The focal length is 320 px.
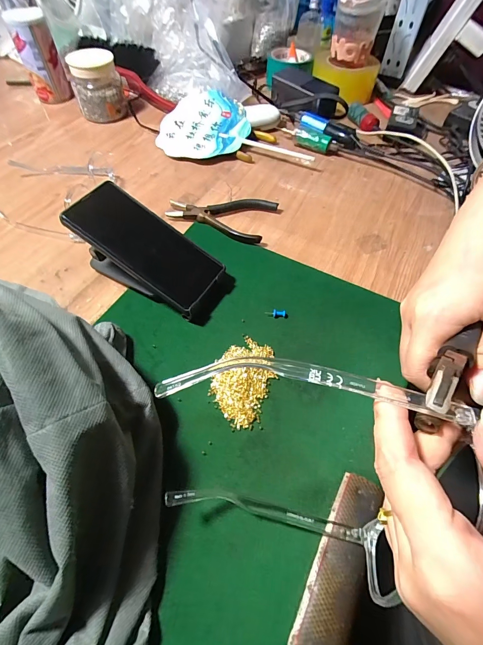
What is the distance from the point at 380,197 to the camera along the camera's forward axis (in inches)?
18.35

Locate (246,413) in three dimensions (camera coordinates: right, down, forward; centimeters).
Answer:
(0.4, 8.2, 28.6)

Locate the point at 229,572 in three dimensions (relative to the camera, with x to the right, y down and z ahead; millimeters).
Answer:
(-8, 180, 229)

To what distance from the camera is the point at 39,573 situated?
0.178 m

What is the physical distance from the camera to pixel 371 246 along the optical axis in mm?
409

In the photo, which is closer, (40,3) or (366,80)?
(366,80)

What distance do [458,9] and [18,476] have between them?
88.7 cm

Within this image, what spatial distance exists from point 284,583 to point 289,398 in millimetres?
137

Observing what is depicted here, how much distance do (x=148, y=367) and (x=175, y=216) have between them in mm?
217

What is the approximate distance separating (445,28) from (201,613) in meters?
0.909

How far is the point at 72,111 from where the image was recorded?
59.2 centimetres

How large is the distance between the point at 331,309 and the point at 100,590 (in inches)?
11.93

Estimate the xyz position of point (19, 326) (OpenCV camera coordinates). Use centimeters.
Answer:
(-13.6, 0.2, 19.4)

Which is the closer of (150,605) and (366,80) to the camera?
(150,605)

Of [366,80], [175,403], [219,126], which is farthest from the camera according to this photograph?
[366,80]

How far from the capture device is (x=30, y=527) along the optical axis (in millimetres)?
177

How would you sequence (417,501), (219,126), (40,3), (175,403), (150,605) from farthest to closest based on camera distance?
1. (40,3)
2. (219,126)
3. (175,403)
4. (150,605)
5. (417,501)

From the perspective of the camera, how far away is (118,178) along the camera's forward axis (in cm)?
47.7

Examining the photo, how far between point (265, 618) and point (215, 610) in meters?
0.035

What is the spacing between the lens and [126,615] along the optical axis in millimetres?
200

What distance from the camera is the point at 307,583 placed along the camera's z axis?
8.79 inches

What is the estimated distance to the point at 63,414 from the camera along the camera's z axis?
0.183 m

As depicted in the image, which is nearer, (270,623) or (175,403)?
(270,623)
